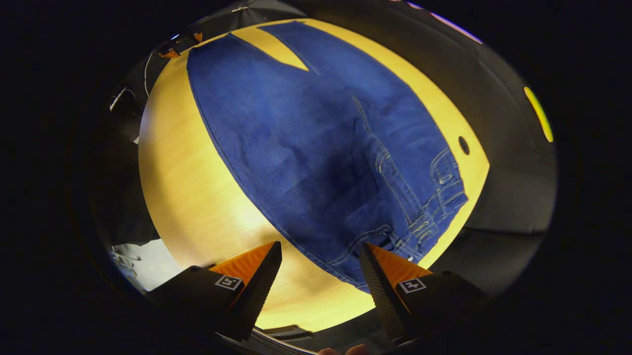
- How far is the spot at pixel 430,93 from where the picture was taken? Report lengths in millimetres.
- The distance between the camera and the spot at pixel 430,93 comes out to 264 mm.
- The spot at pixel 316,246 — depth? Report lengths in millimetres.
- The range from the camera to the spot at pixel 316,246 is 169 mm.
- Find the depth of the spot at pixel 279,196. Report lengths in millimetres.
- The range from the camera to the spot at pixel 279,196 is 172 mm.
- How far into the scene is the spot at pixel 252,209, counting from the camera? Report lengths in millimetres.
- Relative to the camera, the spot at pixel 252,209 sits at a depth of 170 mm.
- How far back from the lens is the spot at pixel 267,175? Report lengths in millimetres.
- The camera sees the spot at pixel 267,175 at a depth of 174 mm.
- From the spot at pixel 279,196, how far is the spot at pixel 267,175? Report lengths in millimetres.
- The real-world distance between the spot at pixel 279,196 and the spot at pixel 267,175 is approximately 30 mm.
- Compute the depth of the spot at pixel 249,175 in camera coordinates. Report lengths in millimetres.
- The range from the camera to the spot at pixel 249,175 is 171 mm.
